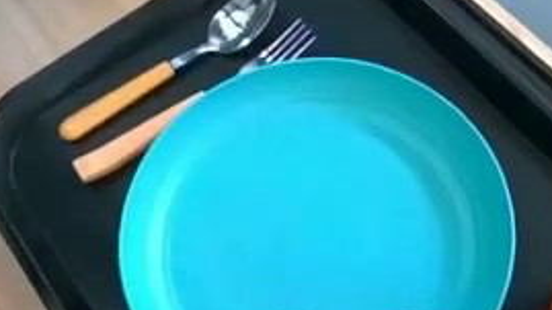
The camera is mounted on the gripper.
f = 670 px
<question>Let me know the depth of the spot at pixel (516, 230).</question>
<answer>0.447m.</answer>
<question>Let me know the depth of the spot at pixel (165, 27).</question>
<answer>I'd say 0.556m.</answer>
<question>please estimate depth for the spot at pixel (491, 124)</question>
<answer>About 0.487m.</answer>
